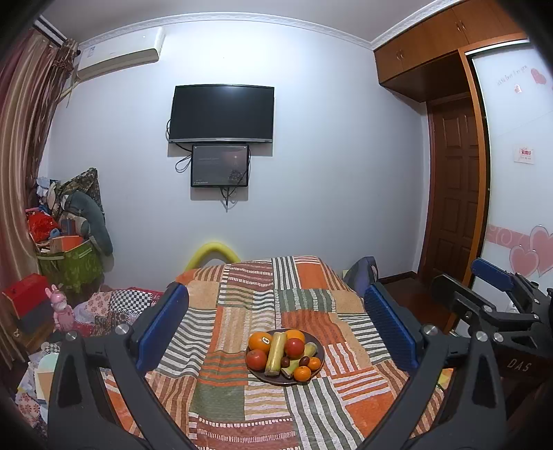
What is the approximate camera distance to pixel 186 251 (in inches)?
58.60

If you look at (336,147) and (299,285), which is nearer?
(299,285)

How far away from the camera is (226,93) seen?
4.190ft

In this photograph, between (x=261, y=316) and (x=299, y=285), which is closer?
(x=261, y=316)

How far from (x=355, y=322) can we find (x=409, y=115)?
2185mm

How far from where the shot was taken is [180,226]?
4.754 ft

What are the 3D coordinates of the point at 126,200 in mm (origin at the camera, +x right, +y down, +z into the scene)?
(-1139, -169, 1306)

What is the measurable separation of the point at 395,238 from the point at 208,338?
201.4 centimetres

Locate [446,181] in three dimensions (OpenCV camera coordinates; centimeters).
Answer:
(171.8, -42.1, 162.9)

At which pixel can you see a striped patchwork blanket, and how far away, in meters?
(242, 312), 0.641 meters

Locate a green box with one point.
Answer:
(69, 267)

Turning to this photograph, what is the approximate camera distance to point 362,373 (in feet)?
1.255

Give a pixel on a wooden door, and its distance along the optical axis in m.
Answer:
[456,194], 1.511 m

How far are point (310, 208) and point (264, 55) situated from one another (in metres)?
1.330

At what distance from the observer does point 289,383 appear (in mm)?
365

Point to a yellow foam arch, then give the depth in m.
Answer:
(213, 253), 1.517 m

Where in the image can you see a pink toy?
[62, 308]

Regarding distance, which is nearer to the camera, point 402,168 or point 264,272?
point 264,272

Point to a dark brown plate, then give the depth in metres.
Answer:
[273,380], 0.378 metres

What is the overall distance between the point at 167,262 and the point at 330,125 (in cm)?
169.5

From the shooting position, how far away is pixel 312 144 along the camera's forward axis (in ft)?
5.127

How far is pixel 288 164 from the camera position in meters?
1.550

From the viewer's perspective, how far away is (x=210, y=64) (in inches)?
49.21
